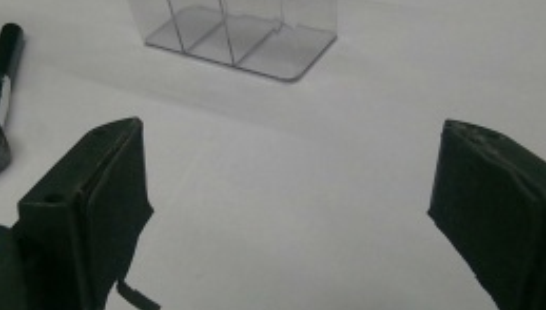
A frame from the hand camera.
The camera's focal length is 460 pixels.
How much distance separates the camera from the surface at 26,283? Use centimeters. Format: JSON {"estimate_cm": 6.8}
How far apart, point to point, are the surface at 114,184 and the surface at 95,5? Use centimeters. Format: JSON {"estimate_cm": 33.7}
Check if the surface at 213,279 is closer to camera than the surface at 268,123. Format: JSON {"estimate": true}
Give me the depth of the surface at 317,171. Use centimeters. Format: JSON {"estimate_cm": 21.4}
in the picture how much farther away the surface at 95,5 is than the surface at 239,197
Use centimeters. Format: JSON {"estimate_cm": 16.3}
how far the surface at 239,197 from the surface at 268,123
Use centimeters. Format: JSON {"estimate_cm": 5.0}
